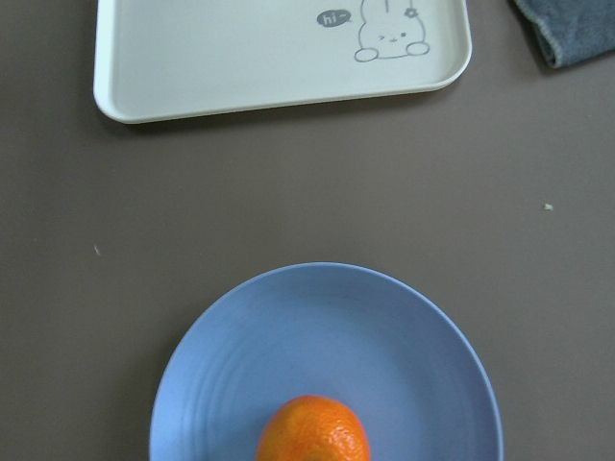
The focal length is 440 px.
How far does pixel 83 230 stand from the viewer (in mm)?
314

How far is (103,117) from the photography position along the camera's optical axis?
1.090 feet

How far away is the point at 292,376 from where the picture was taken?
275mm

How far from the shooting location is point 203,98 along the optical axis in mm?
325

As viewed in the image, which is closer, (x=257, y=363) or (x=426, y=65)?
(x=257, y=363)

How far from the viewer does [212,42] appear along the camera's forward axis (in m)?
0.33

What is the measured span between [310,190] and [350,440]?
15.6 cm

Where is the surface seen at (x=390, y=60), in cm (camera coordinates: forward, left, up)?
(31.5, -5.9, 12.0)

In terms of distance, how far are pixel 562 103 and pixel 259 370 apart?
268mm

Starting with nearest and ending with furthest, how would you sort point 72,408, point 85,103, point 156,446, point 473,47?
point 156,446
point 72,408
point 473,47
point 85,103

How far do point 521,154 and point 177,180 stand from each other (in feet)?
0.78

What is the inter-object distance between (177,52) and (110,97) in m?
0.06

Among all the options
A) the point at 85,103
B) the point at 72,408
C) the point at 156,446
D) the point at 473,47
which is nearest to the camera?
the point at 156,446

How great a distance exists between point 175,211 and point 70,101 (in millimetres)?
126

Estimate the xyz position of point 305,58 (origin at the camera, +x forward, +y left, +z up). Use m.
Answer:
(0.323, 0.002, 0.125)

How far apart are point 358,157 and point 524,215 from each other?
0.374 feet

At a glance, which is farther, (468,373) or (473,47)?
(473,47)

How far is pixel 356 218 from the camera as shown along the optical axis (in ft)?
0.97

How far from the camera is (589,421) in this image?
0.26 m

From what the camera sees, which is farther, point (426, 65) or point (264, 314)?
point (426, 65)

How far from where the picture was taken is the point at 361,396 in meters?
0.27

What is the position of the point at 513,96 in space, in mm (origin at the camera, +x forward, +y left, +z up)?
(305, -142, 91)

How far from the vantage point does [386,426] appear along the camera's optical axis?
26.5 centimetres
